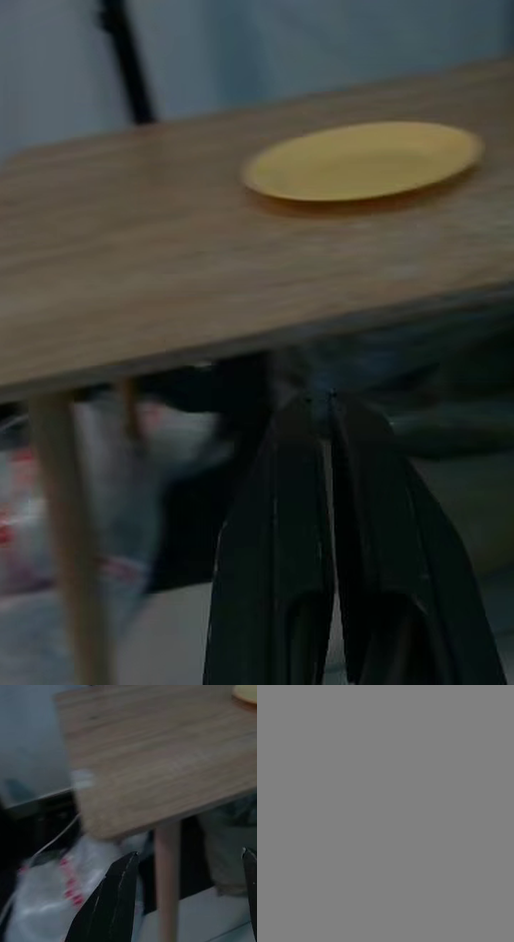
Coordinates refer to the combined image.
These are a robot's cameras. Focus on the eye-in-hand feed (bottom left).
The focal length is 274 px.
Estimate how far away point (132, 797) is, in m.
0.331
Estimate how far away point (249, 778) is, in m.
0.329
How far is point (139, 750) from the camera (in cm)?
42.2
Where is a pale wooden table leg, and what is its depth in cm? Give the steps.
Location: (168, 893)
Edge pixels: (156, 903), (178, 903)
Size in the image = 178 - 156 = 22 px
Real size ≈ 3.8 cm
Depth = focal length · real size / size in the image = 274 · 3.8 / 22 = 47.3 cm
